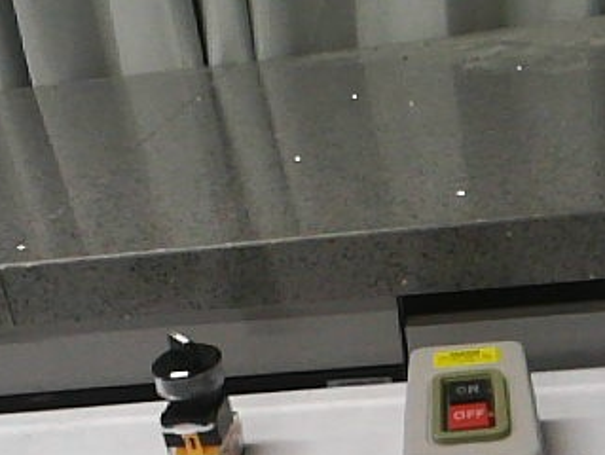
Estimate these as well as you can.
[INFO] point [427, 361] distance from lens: 44.4 centimetres
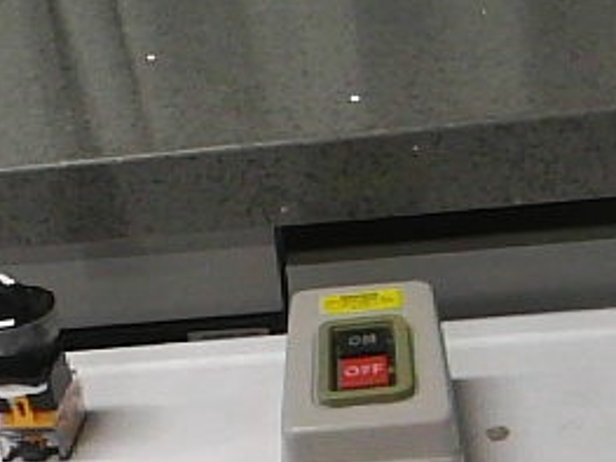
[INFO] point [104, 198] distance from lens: 49.7 centimetres
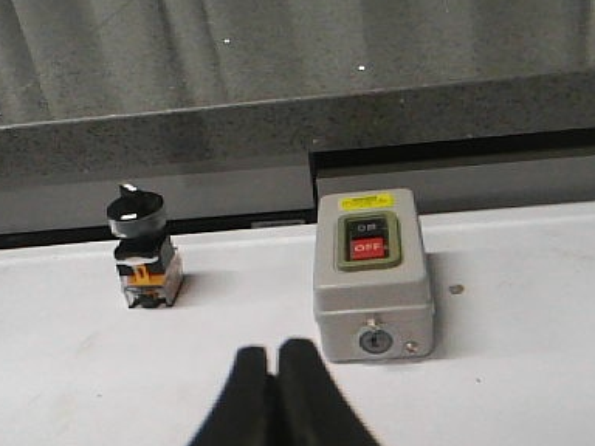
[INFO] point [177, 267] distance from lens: 47.6 centimetres
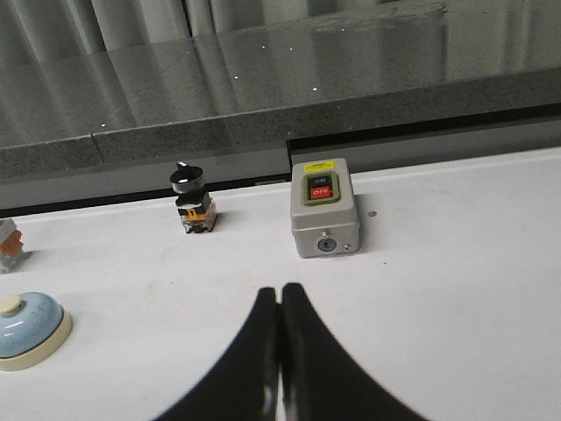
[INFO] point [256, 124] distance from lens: 48.2 centimetres
